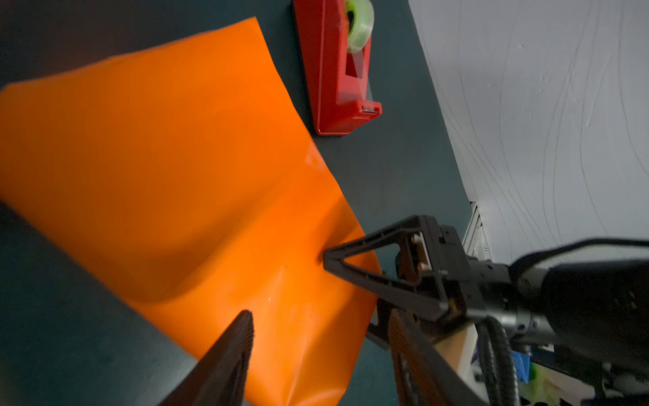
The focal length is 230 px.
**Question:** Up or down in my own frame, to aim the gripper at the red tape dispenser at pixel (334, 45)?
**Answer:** up

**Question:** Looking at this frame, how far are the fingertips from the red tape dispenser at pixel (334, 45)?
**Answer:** 0.236 metres

